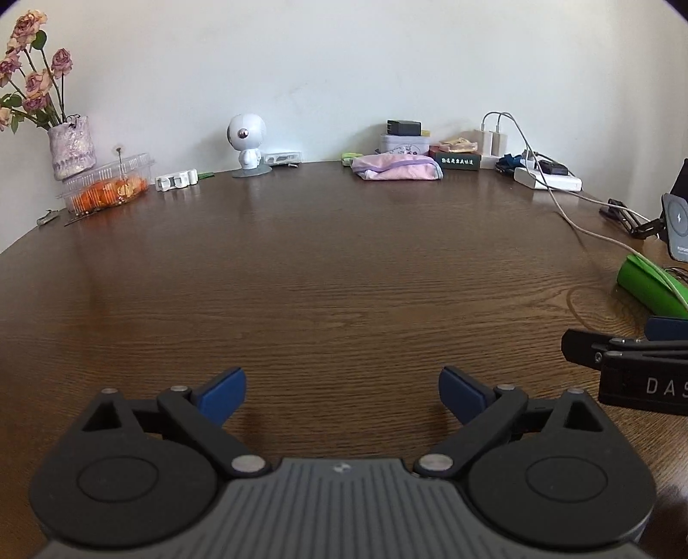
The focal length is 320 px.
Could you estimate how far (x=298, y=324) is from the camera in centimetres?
22.0

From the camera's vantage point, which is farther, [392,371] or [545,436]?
[392,371]

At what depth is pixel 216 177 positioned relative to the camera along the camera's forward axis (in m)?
0.637

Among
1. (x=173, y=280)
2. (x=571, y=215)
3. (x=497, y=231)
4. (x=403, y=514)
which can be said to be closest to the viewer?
(x=403, y=514)

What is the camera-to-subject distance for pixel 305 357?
194 millimetres

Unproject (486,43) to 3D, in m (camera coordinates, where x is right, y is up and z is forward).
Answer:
(0.337, 0.578, 0.537)

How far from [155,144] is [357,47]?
53.7 centimetres

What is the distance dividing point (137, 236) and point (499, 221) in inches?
19.29

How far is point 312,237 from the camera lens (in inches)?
13.43

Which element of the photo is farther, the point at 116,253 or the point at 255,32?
the point at 255,32

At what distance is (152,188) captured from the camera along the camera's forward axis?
0.630 metres

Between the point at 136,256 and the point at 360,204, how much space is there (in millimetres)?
297

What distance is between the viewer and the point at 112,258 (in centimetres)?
33.1

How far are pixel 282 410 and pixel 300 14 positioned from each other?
75.9 cm

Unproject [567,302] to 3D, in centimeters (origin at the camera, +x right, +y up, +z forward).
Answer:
(19.2, -1.1, 22.7)

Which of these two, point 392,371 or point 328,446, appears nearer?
point 328,446

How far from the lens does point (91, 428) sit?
0.063 metres

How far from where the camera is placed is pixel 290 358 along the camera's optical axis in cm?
19.3

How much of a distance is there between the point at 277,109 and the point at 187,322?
59.6 centimetres

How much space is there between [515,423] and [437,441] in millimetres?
75

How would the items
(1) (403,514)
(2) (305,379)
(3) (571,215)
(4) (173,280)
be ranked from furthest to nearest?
(3) (571,215), (4) (173,280), (2) (305,379), (1) (403,514)

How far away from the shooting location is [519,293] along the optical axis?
241 mm

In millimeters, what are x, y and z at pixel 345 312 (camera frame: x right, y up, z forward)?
(1, -17, 230)
